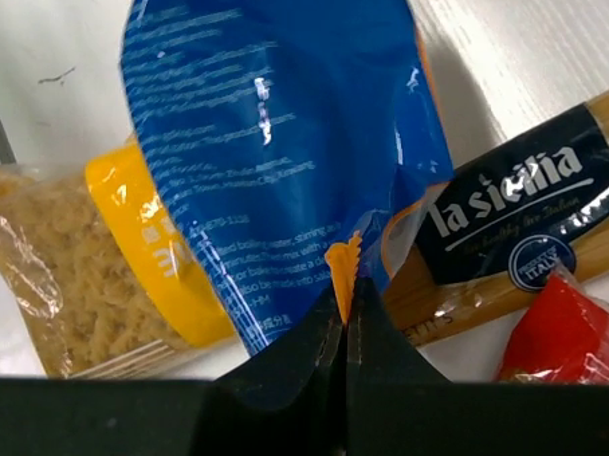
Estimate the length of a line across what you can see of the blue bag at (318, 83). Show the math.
True size: about 10.3 cm
Edges: (143, 154), (416, 45)
Apparent size = sqrt((416 - 143)^2 + (154 - 45)^2) = 294 px
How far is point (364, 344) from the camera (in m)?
0.09
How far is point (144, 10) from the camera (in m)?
0.17
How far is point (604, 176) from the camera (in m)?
0.24
